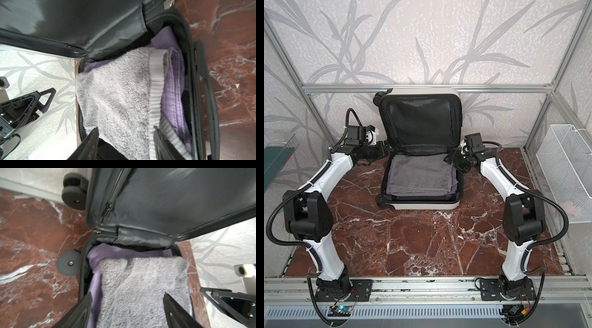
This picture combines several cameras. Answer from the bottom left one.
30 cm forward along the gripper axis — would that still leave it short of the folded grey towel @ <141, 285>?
Nope

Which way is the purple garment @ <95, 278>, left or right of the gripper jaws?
Left

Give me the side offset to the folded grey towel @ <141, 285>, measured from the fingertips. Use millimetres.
Right: 37 mm

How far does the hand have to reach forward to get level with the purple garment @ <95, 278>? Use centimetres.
7.4 cm

